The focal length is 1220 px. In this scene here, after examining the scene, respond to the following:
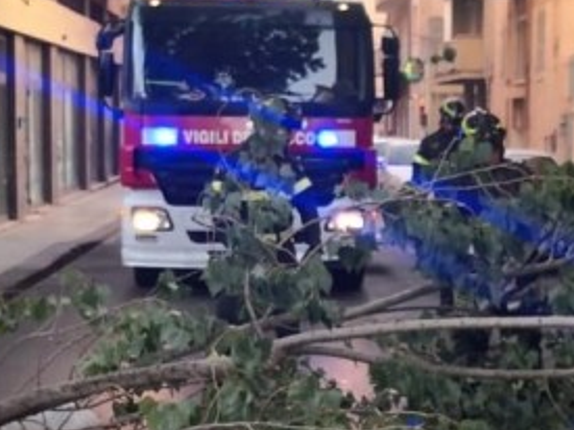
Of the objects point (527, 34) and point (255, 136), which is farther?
point (527, 34)

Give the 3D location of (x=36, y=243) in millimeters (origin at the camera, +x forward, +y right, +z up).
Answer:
(16490, -3243, -363)

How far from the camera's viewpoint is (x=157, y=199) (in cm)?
1087

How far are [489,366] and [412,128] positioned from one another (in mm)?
51999

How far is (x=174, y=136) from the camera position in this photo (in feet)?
34.8

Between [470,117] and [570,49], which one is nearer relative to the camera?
[470,117]

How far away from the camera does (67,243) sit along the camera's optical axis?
16.6 m

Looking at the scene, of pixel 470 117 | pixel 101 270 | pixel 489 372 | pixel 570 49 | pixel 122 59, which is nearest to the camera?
pixel 489 372

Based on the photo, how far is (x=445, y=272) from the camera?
5845 millimetres

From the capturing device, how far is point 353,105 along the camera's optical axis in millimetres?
10654

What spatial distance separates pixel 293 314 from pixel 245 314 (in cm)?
31

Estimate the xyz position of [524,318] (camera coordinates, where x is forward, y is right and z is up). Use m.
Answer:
(5.43, 1.07, -0.47)

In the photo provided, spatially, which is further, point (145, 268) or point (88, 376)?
point (145, 268)

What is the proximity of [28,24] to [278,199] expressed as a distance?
51.2 ft

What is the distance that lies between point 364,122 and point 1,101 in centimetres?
1033

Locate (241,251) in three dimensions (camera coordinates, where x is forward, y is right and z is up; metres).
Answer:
(5.58, -0.20, -0.16)

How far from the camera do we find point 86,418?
6.61 m

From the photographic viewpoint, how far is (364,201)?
19.5 ft

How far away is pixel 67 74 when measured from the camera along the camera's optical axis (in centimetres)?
2580

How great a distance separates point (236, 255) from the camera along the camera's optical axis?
5590 millimetres

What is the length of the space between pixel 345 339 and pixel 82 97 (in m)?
22.9

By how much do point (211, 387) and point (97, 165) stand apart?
83.7 feet

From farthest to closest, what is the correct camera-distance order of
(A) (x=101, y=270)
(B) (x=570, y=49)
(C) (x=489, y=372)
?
(B) (x=570, y=49) > (A) (x=101, y=270) > (C) (x=489, y=372)
